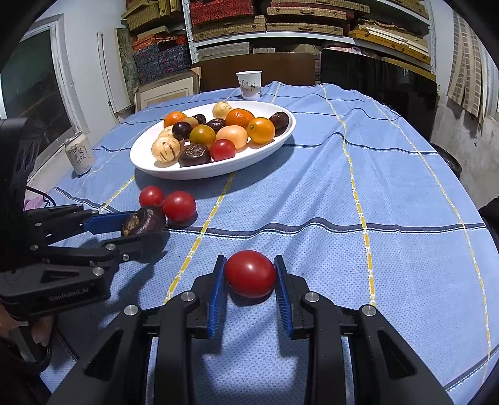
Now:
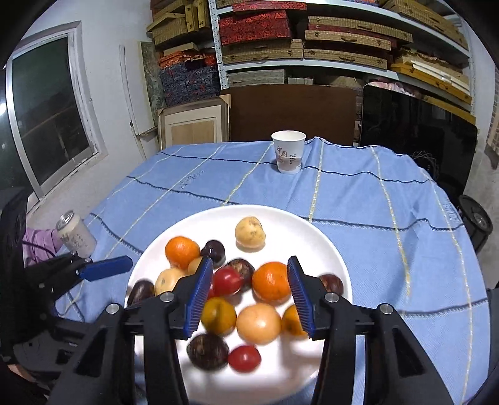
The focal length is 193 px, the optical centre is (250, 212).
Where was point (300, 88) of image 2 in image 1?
[263, 56]
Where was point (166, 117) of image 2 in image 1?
[141, 94]
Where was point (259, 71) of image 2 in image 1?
[226, 45]
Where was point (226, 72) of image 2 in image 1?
[196, 48]
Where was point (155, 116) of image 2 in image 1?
[131, 95]
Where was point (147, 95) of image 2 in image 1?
[123, 76]
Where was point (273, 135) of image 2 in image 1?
[237, 73]
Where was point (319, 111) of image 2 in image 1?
[281, 74]
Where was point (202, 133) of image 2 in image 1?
hidden
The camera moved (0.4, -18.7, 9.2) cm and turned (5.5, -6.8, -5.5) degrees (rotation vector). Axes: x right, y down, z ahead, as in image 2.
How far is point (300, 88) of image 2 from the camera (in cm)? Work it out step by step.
In image 1: (263, 56)
Lens distortion: too large to triangulate
Depth by eye ~ 97.9 cm
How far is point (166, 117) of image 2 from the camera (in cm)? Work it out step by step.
In image 1: (141, 94)
Lens distortion: too large to triangulate
Depth by eye ~ 130.4 cm
